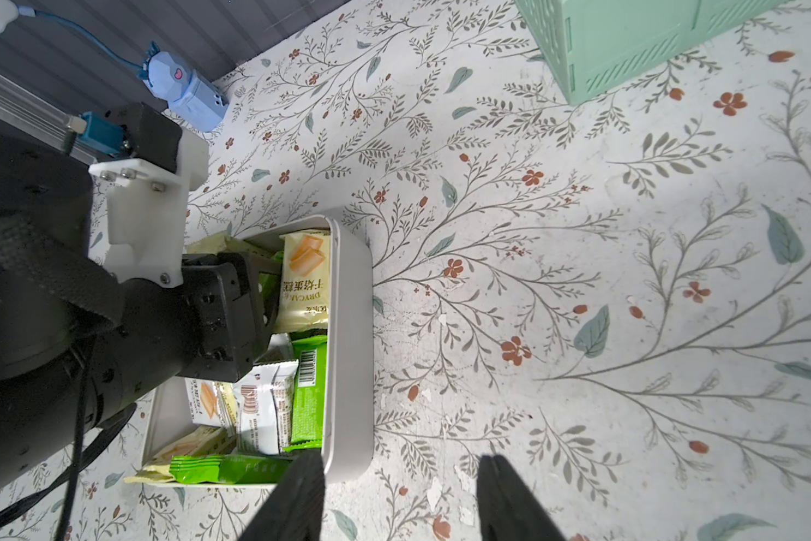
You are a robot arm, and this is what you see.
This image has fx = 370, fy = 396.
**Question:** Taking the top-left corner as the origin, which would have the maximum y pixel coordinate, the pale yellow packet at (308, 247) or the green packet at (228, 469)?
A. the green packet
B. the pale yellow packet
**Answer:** A

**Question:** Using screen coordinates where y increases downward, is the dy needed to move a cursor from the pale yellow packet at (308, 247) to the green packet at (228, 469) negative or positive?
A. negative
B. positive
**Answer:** B

